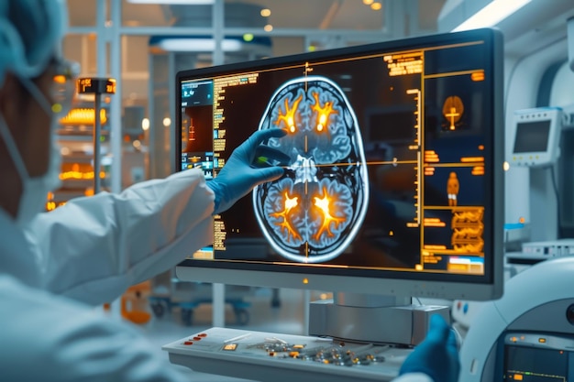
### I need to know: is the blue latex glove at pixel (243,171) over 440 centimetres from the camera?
No.

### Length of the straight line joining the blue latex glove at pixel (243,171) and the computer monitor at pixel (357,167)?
20.4 centimetres.

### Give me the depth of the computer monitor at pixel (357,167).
180.9 centimetres.

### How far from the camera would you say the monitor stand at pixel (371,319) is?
183.5 centimetres.

